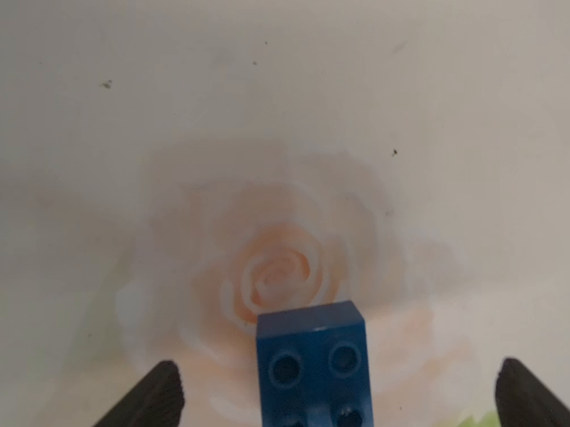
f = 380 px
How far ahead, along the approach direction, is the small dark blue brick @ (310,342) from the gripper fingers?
1 cm
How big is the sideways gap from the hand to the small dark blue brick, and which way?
1 cm to the left
